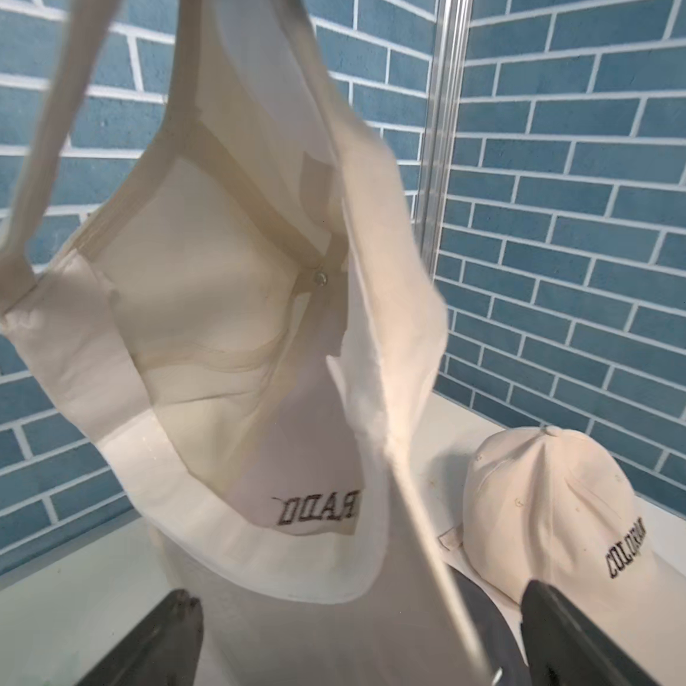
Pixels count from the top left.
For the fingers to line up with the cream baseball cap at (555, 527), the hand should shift 18 cm right.
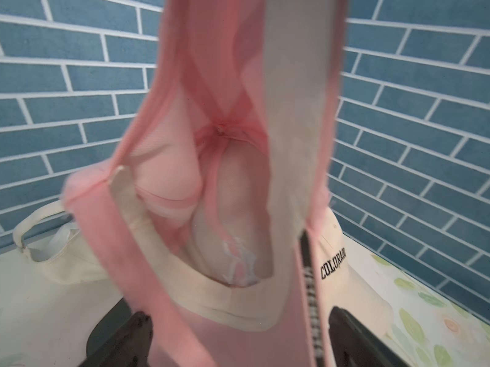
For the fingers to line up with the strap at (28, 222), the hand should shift 23 cm left.
